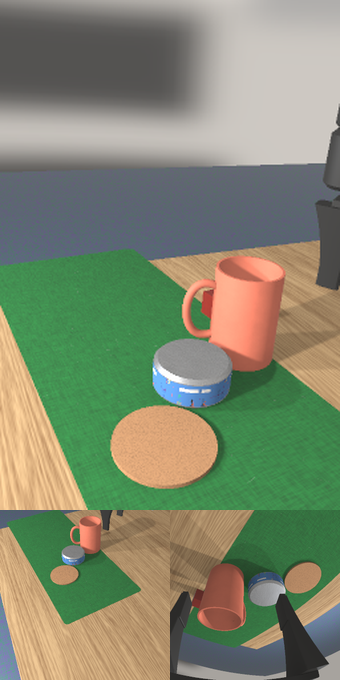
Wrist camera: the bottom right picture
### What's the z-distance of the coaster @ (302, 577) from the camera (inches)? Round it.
Approximately 12 inches

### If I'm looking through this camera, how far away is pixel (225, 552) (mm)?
Approximately 256 millimetres

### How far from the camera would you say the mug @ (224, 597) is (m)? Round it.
Approximately 0.21 metres

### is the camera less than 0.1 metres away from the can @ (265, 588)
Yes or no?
No

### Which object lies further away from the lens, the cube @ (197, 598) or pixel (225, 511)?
The cube @ (197, 598)

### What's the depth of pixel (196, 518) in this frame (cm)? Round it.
Approximately 20 centimetres

